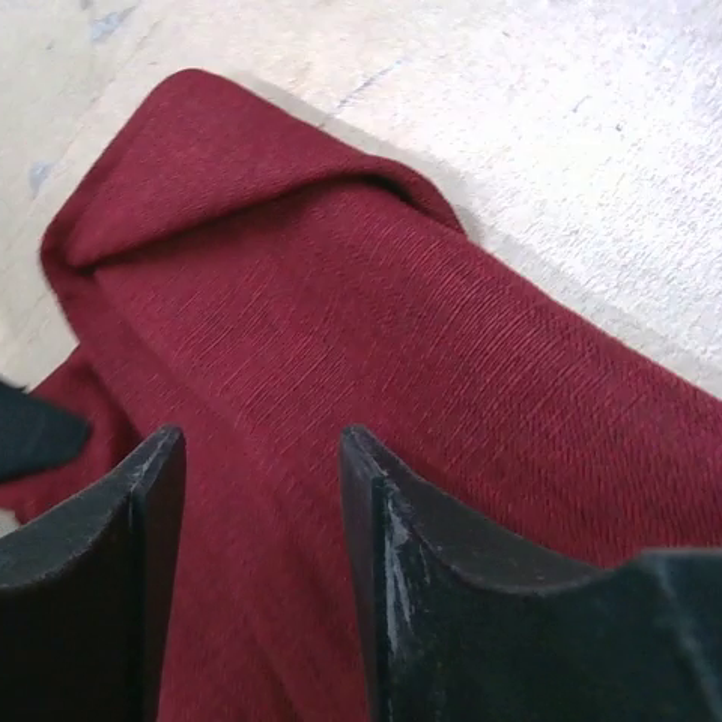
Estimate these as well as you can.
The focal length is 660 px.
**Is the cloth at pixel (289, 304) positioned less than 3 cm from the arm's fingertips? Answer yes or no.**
no

